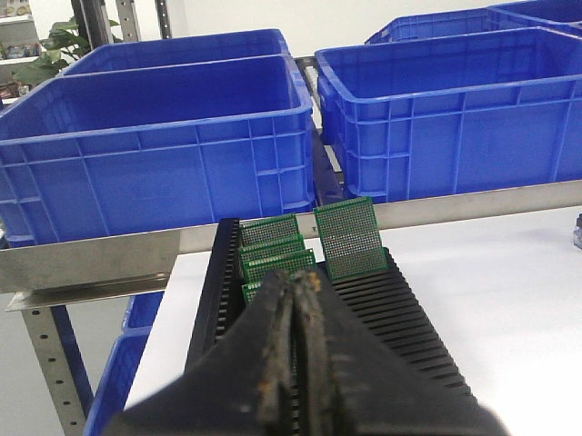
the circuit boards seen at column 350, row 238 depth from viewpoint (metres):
0.45
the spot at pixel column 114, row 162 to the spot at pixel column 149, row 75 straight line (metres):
0.31
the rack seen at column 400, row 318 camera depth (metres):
0.37
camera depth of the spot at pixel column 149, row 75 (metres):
0.80
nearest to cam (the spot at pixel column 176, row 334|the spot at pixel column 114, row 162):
spot at pixel column 176, row 334
